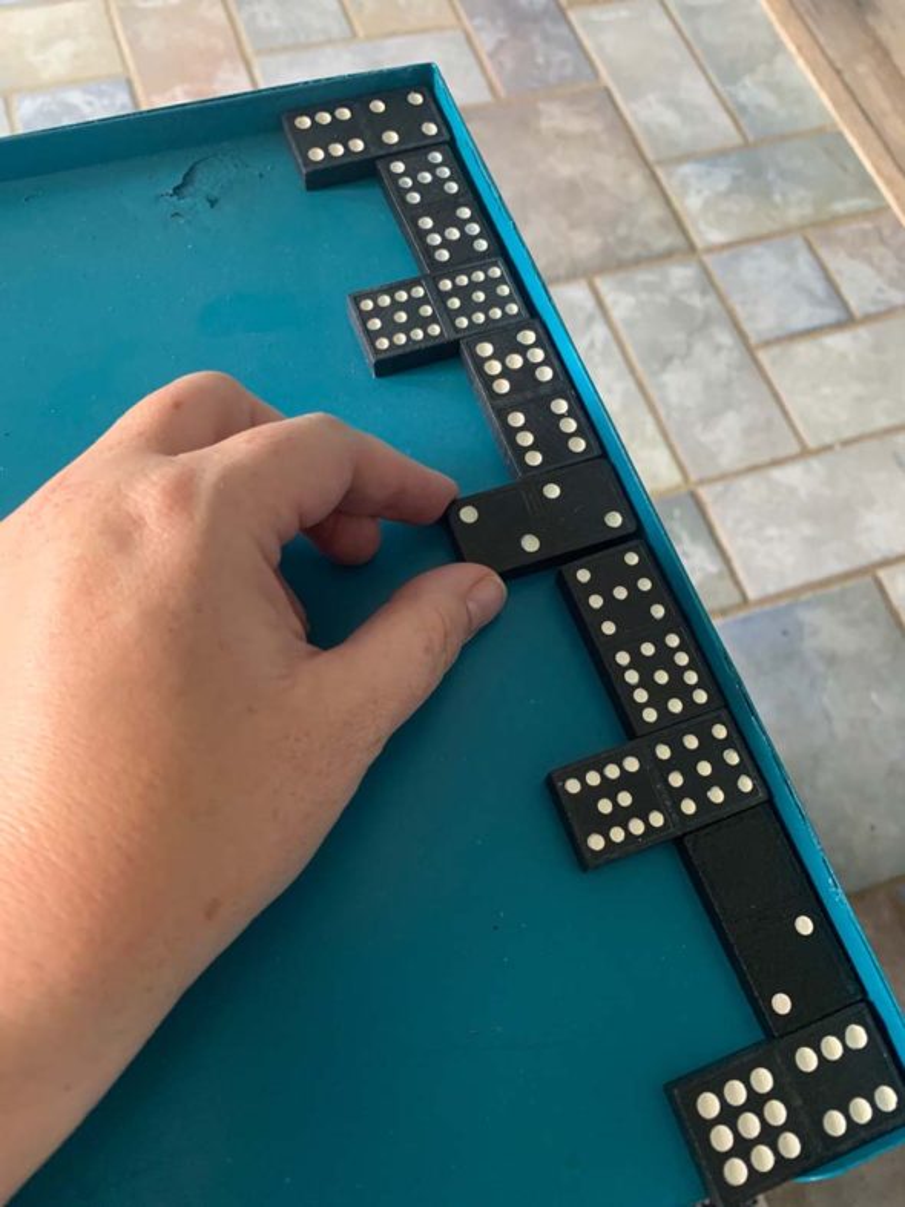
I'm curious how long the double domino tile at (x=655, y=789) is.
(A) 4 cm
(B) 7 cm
(A)
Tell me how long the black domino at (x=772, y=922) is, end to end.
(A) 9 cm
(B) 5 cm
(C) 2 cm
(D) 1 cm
(B)
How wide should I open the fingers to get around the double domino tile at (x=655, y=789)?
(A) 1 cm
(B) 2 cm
(B)
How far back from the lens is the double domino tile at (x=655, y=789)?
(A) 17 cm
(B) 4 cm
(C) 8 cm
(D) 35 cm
(D)
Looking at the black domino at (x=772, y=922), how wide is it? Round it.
2 cm
